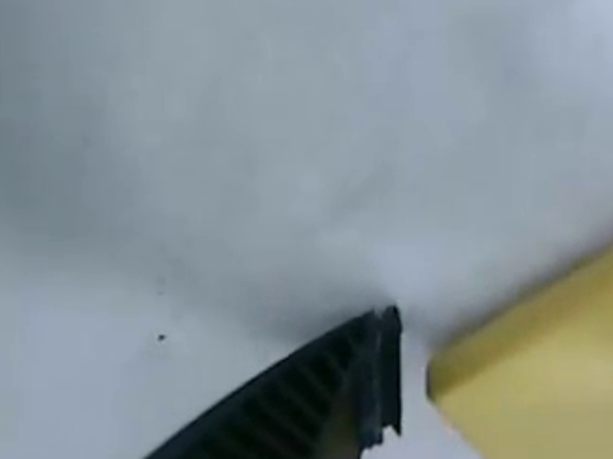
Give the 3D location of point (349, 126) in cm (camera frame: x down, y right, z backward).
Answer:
(-1.5, 0.6, -11.9)

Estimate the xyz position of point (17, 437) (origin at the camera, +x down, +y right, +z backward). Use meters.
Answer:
(0.037, -0.051, -0.161)

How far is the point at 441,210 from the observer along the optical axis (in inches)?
4.89

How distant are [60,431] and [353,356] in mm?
67

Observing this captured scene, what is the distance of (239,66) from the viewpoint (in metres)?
0.12

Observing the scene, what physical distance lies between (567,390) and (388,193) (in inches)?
1.57

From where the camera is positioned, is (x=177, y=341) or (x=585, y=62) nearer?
(x=585, y=62)

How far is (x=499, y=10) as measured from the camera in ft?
0.35

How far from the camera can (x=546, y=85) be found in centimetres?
11.2

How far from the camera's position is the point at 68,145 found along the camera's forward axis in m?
0.13

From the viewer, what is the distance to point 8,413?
0.16 meters

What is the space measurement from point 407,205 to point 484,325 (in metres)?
0.03

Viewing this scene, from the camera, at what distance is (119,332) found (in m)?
0.14

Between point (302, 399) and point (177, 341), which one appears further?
point (177, 341)

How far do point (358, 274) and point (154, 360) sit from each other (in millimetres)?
39

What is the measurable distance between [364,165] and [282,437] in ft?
0.13

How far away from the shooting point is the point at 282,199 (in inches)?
5.02

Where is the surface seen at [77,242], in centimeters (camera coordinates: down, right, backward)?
(0.2, -3.5, -13.7)

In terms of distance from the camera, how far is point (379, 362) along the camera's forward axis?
0.400ft

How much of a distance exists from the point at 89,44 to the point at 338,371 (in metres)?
0.06
